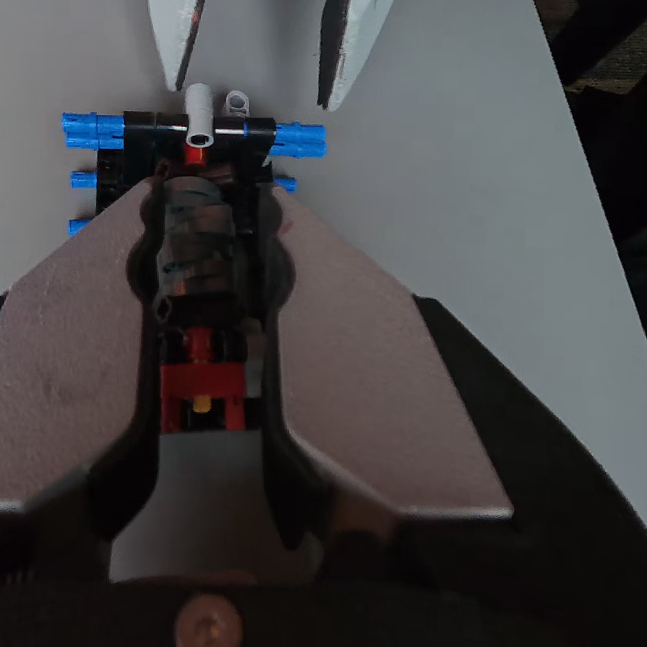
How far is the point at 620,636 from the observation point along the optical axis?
0.065 m

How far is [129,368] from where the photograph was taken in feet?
0.258

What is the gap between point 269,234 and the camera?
0.399 ft

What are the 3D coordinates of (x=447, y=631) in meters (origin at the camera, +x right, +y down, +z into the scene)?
(0.009, 0.026, 0.058)

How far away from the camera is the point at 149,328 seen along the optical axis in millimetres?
87

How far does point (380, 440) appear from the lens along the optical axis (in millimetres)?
77

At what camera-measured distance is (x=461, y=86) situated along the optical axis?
0.222 meters

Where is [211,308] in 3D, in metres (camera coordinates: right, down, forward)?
(-0.031, -0.005, 0.145)

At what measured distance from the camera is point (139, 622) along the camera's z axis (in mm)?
53

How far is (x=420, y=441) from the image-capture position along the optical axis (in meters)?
0.078

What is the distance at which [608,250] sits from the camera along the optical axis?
0.747 ft
